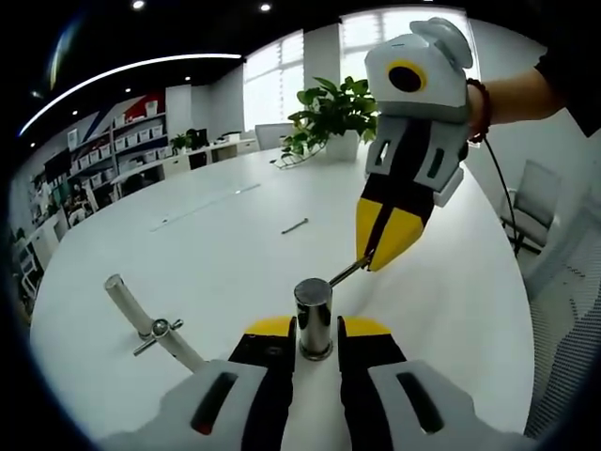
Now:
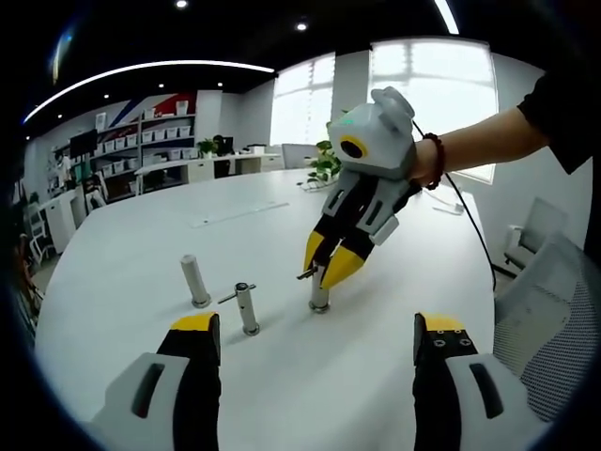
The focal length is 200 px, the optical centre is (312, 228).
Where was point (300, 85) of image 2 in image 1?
[269, 67]
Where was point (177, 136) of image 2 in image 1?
[151, 138]
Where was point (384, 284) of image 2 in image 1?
[393, 274]
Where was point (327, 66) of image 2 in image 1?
[295, 44]
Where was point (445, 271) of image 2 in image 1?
[462, 245]
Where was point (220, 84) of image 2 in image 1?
[187, 78]
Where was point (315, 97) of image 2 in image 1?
[285, 76]
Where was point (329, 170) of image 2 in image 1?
[304, 143]
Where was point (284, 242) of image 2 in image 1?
[252, 232]
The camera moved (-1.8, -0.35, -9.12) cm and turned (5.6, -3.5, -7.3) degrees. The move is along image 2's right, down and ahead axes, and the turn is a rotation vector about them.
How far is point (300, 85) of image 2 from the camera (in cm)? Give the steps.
In image 1: (269, 67)
Lens distortion: too large to triangulate
Estimated depth ≈ 334.3 cm
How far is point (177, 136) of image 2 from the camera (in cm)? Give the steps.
In image 1: (151, 138)
Lens distortion: too large to triangulate
Estimated depth ≈ 374.4 cm
